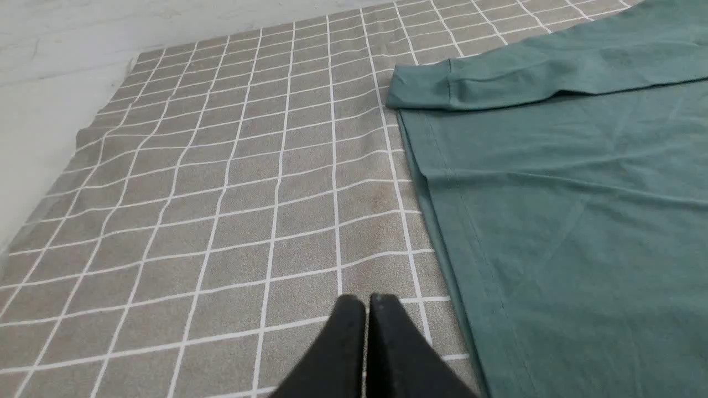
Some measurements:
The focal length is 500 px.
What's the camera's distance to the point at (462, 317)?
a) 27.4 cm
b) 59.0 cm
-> a
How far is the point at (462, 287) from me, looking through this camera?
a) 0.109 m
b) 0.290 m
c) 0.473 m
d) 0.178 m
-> b
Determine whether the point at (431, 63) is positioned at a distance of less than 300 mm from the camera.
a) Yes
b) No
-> b
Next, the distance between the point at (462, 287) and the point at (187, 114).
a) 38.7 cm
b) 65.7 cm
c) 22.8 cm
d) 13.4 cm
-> a
